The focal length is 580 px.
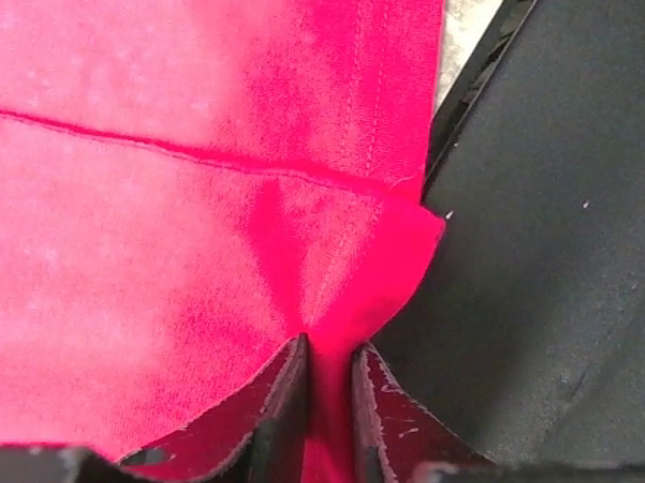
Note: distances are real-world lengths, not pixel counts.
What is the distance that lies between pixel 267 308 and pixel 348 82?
0.204 feet

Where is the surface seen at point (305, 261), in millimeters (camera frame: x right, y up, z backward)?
(-4, -5, -150)

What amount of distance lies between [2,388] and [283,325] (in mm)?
76

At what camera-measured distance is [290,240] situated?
0.494 feet

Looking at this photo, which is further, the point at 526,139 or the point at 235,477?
the point at 526,139

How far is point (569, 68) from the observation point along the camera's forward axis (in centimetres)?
15.1

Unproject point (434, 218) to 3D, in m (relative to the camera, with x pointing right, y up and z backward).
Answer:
(0.029, 0.006, -0.147)

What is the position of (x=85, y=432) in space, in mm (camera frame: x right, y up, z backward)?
(-62, -50, -150)

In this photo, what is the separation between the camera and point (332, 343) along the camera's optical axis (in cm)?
14.5

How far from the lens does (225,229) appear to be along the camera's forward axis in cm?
15.2

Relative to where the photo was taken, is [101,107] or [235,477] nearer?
[235,477]

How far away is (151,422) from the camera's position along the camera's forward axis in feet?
0.493

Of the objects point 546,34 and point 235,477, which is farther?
point 546,34

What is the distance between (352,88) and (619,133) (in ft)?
0.234

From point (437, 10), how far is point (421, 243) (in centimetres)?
6.1

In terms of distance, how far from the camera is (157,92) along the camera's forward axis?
154 millimetres

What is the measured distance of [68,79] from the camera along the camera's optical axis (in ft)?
0.508

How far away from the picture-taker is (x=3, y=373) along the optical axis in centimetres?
15.3

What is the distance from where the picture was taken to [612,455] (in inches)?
5.72

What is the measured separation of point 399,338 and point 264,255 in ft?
0.137

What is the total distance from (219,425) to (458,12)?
12.2 centimetres
